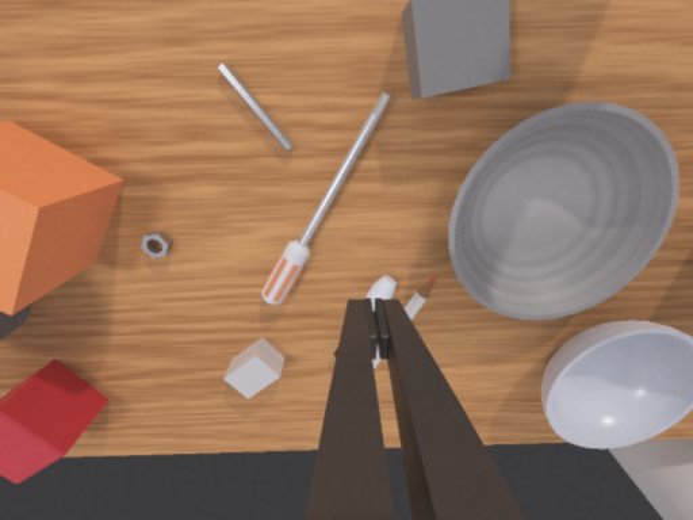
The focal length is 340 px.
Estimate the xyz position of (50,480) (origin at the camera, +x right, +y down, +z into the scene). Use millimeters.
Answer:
(-1288, 958, 1500)

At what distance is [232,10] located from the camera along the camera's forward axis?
15.0cm

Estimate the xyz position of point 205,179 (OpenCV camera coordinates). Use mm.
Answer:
(-74, -42, 179)

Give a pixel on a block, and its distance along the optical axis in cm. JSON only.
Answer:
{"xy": [455, 44], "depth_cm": 13.7}

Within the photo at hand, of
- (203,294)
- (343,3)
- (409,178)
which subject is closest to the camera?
(343,3)

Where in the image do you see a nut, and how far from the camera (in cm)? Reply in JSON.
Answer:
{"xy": [152, 248], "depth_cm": 19.0}

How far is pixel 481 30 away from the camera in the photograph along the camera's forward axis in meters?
0.135

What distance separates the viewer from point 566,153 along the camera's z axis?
0.172m

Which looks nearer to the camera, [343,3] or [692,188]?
[343,3]

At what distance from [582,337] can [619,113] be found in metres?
0.121

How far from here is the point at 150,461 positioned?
1461 millimetres

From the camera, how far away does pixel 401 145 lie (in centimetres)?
17.4

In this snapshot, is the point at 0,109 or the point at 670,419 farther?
the point at 670,419

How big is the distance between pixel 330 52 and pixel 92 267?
176 millimetres

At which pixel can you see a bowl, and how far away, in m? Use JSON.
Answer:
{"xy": [563, 210], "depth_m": 0.185}

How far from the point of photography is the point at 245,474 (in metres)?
1.505

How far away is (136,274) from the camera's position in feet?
0.658

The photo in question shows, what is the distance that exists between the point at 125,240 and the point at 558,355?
259 millimetres

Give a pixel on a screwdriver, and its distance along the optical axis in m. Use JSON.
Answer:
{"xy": [298, 248], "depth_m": 0.183}

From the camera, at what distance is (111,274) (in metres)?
0.200

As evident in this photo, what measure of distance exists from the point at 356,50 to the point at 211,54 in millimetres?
66
